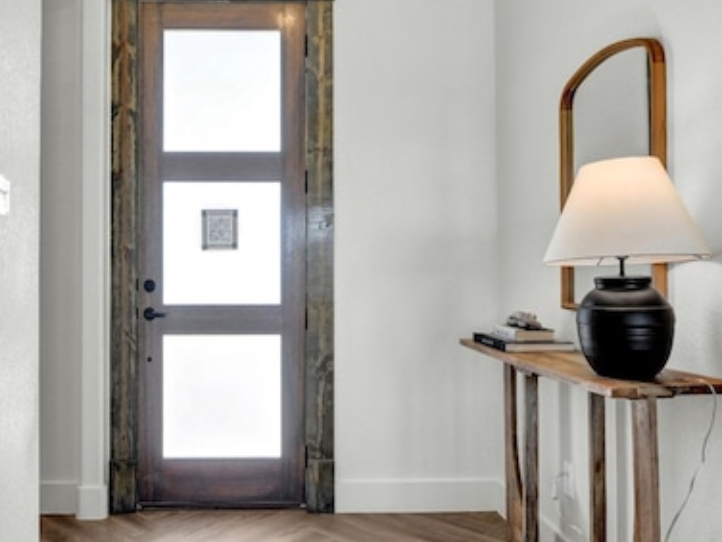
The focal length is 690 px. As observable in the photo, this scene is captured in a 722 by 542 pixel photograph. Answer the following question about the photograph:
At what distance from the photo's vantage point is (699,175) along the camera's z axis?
6.08 ft

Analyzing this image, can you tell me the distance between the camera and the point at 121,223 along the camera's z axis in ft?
10.1

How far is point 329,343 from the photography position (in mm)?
3247

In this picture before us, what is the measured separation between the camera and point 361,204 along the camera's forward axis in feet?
10.8

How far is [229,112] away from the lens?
3.20 meters

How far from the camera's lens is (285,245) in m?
3.26

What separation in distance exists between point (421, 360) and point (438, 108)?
3.90 feet

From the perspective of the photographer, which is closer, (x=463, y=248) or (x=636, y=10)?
(x=636, y=10)

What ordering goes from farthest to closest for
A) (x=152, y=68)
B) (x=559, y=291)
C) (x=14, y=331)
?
(x=152, y=68) > (x=559, y=291) > (x=14, y=331)

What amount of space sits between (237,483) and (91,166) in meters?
1.61

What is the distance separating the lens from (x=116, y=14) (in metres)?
3.08

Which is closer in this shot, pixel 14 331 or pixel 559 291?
pixel 14 331

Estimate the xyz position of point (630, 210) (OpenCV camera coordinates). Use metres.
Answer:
(0.62, -0.14, 1.71)

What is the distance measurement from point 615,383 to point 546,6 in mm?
1692

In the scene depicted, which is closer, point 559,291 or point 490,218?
point 559,291

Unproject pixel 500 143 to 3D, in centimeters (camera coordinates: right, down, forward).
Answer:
(63, -60, 333)

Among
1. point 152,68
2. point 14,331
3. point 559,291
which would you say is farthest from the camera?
point 152,68

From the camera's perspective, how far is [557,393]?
2.75 meters

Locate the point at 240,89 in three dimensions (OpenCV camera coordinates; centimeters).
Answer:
(-57, -86, 321)

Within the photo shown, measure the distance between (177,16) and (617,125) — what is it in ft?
6.64

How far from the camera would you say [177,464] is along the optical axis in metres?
3.18

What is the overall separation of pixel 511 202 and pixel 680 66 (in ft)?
4.24

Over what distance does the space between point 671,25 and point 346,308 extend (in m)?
1.78
